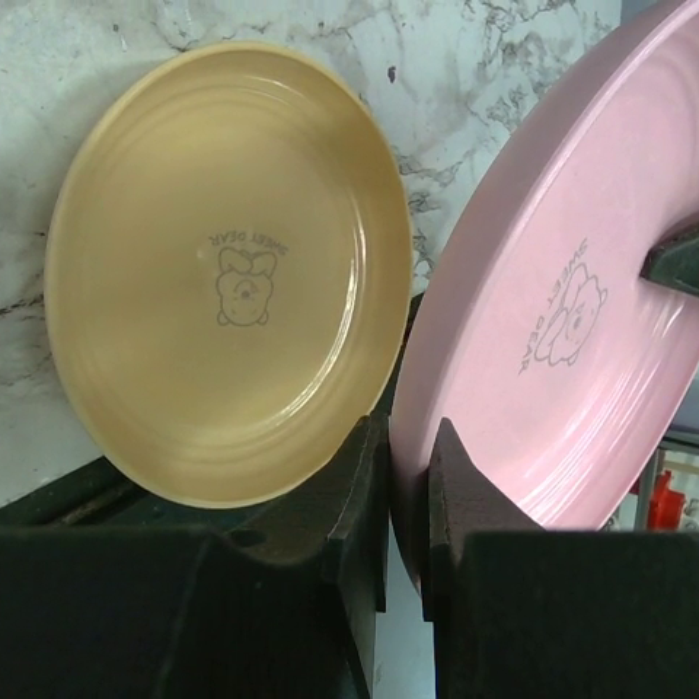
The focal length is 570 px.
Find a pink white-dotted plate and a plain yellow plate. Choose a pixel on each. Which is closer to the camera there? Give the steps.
Pink white-dotted plate: at (557, 360), depth ≈ 19.1 cm
Plain yellow plate: at (227, 270), depth ≈ 25.8 cm
Comparison: 19.1 < 25.8
Closer to the camera: pink white-dotted plate
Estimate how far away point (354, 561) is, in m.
0.08
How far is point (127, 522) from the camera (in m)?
0.24
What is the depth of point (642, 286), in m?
0.22
